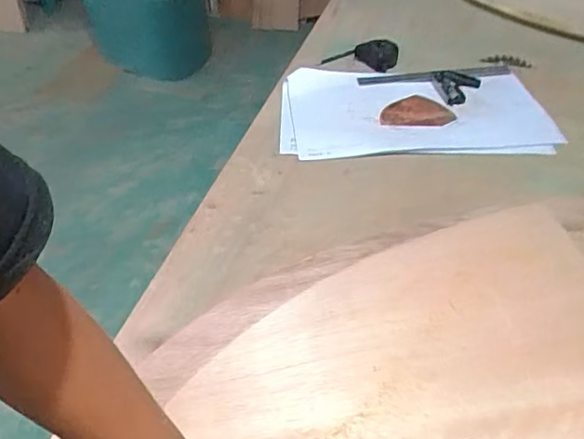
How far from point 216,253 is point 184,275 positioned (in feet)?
0.172

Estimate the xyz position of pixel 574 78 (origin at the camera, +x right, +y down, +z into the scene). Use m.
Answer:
(0.490, -0.245, 0.905)

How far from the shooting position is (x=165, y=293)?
64.2 centimetres

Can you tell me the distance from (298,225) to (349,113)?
260 millimetres

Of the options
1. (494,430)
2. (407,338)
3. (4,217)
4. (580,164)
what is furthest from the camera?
(580,164)

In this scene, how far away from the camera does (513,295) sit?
0.576m

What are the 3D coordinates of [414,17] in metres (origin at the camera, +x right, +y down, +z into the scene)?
(0.238, -0.393, 1.013)

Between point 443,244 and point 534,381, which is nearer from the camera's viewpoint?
point 534,381

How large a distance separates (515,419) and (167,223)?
1470 mm

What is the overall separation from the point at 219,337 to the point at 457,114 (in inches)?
22.01

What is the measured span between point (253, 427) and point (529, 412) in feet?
0.847

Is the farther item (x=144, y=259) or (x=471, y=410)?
(x=144, y=259)

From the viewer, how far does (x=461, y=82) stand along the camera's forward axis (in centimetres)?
92.9

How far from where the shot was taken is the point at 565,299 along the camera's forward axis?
0.573m

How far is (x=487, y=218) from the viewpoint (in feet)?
2.182

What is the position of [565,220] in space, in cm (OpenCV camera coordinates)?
(35.1, 0.2, 66.8)

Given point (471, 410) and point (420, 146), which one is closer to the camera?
point (471, 410)

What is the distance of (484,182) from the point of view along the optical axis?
758mm

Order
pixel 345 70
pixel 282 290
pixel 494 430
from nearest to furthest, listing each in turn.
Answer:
1. pixel 494 430
2. pixel 282 290
3. pixel 345 70

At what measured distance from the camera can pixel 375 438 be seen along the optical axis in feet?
1.552

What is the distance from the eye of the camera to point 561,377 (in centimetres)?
50.9

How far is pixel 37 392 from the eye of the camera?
31.2cm

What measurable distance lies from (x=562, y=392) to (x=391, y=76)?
618 millimetres
